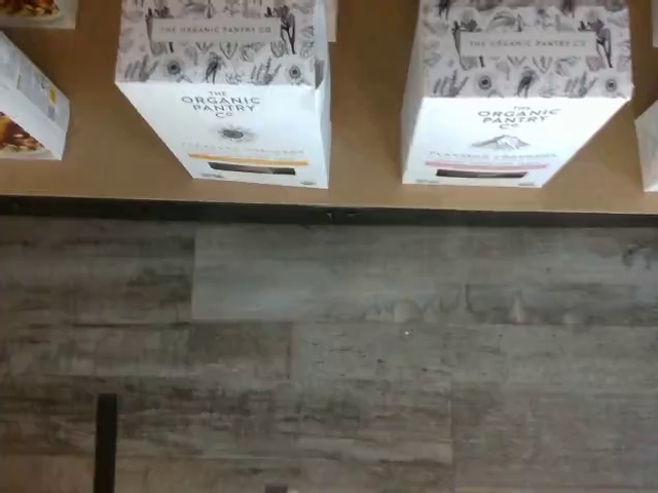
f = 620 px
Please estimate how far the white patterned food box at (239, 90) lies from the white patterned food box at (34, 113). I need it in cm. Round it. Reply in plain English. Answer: 22 cm or so.
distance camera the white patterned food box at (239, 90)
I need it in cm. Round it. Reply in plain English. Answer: 37 cm from the camera.
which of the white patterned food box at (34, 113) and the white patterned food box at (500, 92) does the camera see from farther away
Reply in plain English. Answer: The white patterned food box at (34, 113) is farther.
